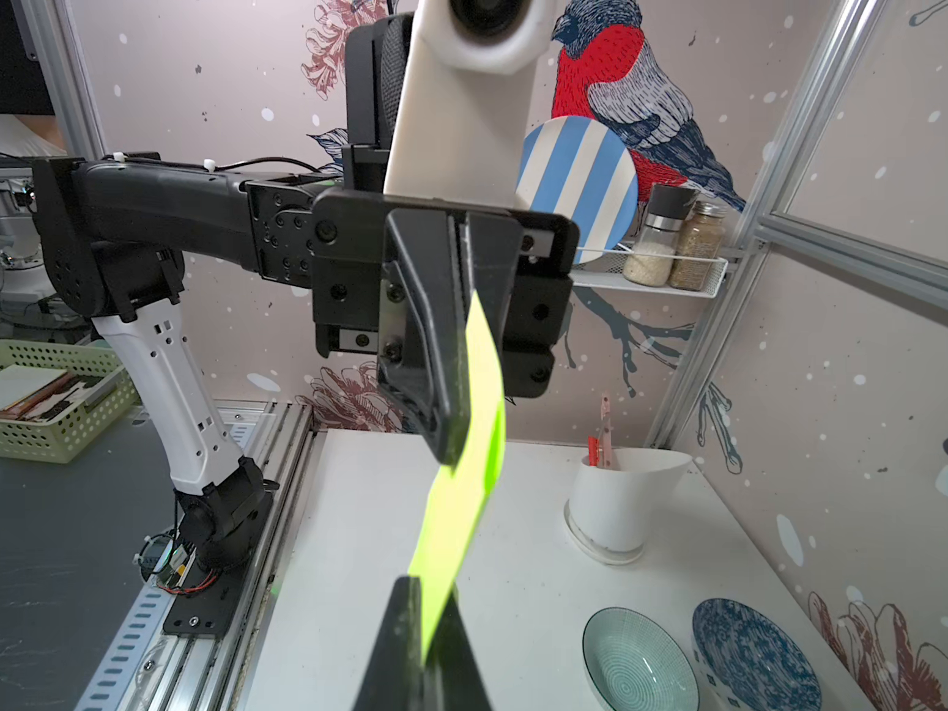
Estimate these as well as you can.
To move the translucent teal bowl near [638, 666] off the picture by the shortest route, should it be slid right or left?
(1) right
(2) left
1

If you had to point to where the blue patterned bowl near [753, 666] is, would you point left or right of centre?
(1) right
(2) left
1

